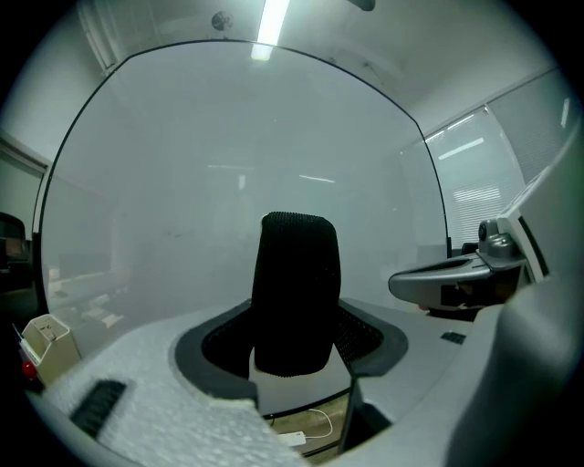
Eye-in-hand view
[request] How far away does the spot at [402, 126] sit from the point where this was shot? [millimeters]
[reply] 324 millimeters
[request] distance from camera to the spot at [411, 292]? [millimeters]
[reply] 106 millimeters
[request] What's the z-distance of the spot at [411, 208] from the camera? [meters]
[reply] 0.258 meters
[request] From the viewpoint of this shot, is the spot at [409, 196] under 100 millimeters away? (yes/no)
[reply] No
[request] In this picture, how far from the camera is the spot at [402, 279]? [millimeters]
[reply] 115 millimeters
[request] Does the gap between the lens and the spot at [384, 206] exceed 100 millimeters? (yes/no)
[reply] Yes
